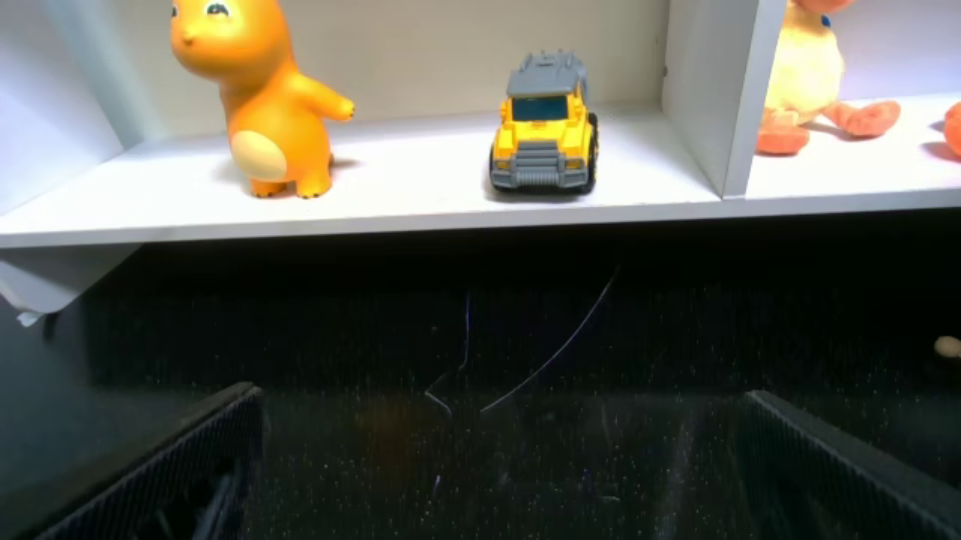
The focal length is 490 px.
Input: If the duck plush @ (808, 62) were pushed a little toward the left edge of the frame, would it get farther from the centre? Return JSON.
Output: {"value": "no"}
Input: To set a sponge in the same half of the image as the duck plush, should the robot put it in the left or right half? Return JSON.
Output: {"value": "right"}
